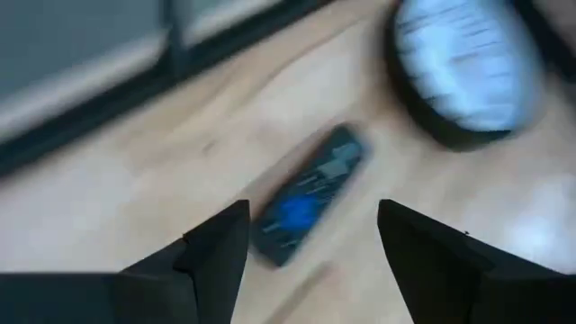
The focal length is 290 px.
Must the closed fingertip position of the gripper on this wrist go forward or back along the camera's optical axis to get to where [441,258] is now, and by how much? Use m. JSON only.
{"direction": "back", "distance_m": 0.040}

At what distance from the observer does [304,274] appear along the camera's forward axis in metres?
0.25

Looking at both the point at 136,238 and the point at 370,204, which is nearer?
the point at 136,238

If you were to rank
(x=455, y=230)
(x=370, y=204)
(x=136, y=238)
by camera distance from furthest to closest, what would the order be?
(x=370, y=204) > (x=136, y=238) > (x=455, y=230)

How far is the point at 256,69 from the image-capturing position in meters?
0.29

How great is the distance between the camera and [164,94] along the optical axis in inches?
9.61

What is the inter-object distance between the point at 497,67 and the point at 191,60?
36.0 centimetres

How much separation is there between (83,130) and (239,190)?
124 mm

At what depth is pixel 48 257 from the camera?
0.19m

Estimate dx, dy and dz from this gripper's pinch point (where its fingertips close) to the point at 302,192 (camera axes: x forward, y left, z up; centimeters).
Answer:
(13.9, 0.0, -0.5)

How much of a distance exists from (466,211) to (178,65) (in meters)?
0.34

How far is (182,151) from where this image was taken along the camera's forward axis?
9.53 inches

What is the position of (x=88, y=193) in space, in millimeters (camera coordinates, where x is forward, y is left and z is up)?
(210, 147, -21)

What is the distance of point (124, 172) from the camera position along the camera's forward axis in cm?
22.2

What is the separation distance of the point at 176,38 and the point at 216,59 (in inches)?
1.58

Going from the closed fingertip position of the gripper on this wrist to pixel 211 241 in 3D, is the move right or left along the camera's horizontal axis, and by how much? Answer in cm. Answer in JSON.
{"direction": "left", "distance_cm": 2.9}

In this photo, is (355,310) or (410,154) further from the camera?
(410,154)

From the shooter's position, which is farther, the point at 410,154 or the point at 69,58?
the point at 410,154

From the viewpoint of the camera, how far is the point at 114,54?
0.797 feet

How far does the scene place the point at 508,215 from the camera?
36.7 centimetres

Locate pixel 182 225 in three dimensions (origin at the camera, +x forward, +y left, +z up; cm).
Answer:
(22.6, 8.4, -4.8)

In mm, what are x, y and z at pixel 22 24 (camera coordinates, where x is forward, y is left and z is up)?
(230, 213, 111)

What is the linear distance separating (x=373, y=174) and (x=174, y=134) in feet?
0.65

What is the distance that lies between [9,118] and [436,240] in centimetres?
26.1

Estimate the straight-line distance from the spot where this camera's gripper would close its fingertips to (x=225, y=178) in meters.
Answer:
0.15

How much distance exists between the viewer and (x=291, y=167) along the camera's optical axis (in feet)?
0.90

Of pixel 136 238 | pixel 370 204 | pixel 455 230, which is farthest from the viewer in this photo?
pixel 370 204
